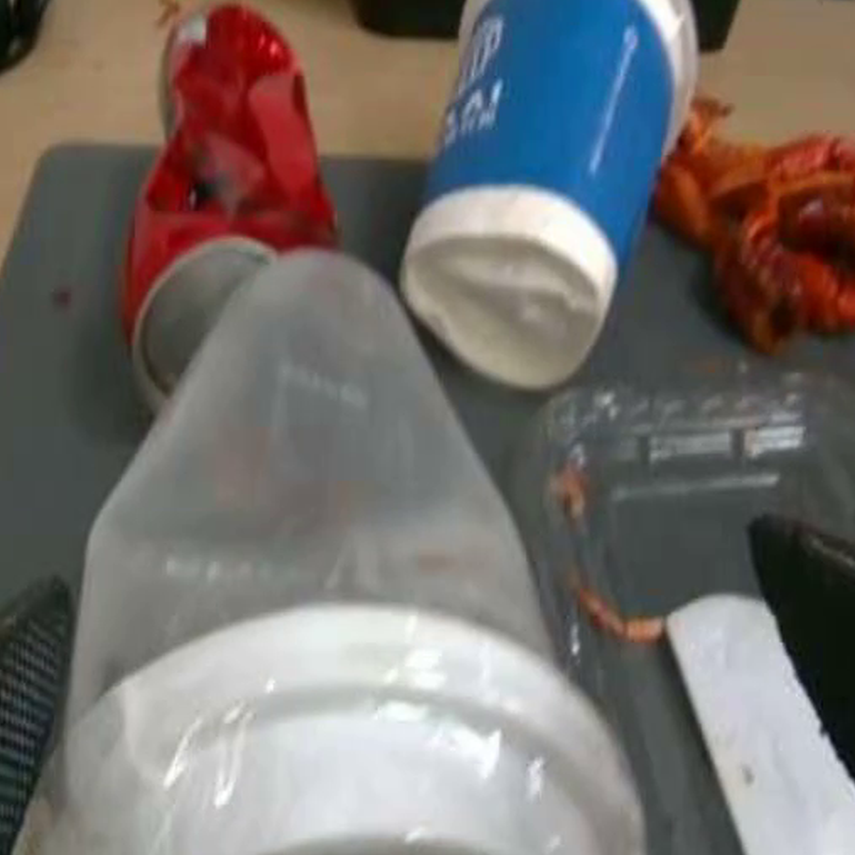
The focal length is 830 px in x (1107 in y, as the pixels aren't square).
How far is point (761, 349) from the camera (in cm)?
30.1
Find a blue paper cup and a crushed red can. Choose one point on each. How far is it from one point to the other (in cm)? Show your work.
Blue paper cup: pixel (550, 139), depth ≈ 25.5 cm
Crushed red can: pixel (230, 176), depth ≈ 24.6 cm
Difference in the image plane ≈ 9.9 cm
Depth difference = 25.5 − 24.6 = 0.9 cm
Total distance = √(difference in the image plane² + depth difference²) = √(9.9² + 0.9²) = 9.9 cm
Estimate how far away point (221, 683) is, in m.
0.10
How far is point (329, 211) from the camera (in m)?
0.26
